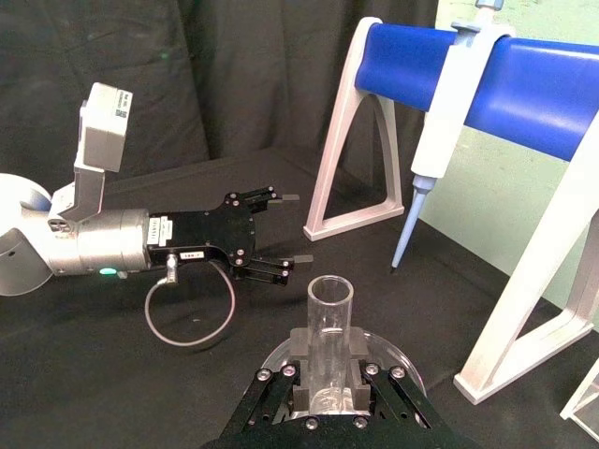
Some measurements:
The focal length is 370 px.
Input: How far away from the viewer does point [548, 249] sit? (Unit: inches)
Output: about 9.9 in
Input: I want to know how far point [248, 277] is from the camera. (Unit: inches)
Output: about 13.6 in
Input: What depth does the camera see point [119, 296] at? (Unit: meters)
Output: about 0.437 m
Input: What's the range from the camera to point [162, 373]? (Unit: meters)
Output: about 0.349 m
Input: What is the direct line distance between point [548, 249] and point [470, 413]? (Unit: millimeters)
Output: about 158 mm
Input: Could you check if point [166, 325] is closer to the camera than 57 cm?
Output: yes
